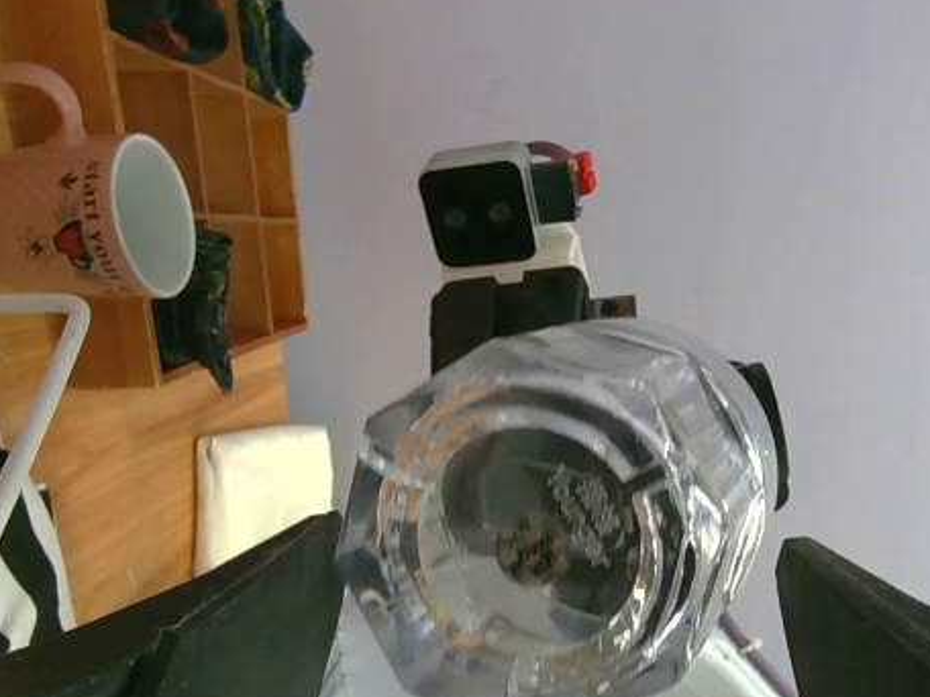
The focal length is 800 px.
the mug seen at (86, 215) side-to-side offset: Left 0.19 m
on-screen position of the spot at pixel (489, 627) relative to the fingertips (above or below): Below
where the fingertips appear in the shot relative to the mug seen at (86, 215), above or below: Below
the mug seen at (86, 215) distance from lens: 0.31 m
